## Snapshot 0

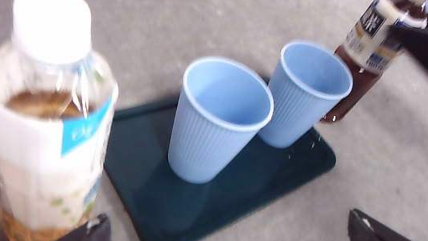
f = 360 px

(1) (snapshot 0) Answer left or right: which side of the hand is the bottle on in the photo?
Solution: Right.
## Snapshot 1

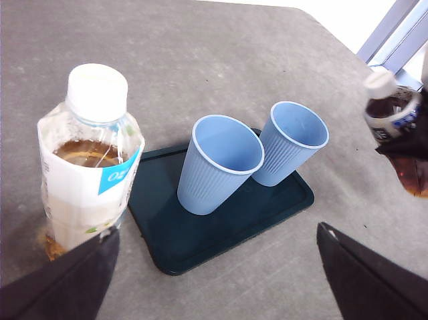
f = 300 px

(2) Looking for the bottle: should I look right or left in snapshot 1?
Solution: Left.
